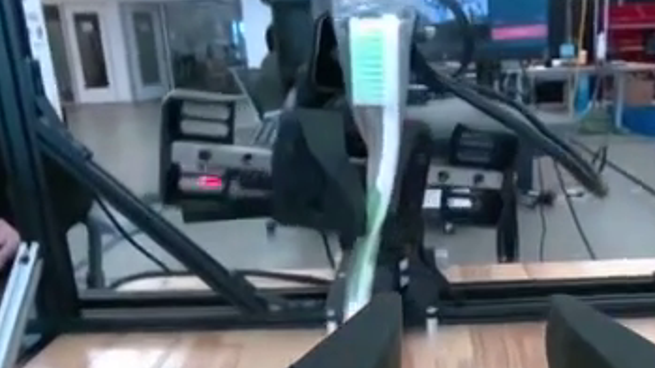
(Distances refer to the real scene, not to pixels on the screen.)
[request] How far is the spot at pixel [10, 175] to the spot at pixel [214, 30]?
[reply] 439.2 cm
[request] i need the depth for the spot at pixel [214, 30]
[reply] 487.8 cm
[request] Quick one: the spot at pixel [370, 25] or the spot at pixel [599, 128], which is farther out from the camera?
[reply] the spot at pixel [599, 128]
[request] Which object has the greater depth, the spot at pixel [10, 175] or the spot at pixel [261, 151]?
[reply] the spot at pixel [10, 175]
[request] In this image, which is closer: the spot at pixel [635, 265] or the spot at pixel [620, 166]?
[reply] the spot at pixel [635, 265]
